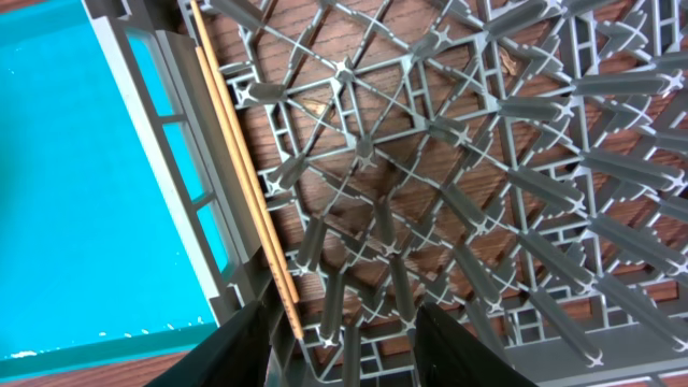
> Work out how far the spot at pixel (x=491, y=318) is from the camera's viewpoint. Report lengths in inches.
12.0 inches
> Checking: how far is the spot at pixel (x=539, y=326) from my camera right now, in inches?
11.7 inches
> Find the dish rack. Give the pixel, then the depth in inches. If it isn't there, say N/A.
(x=431, y=161), 10.7 inches
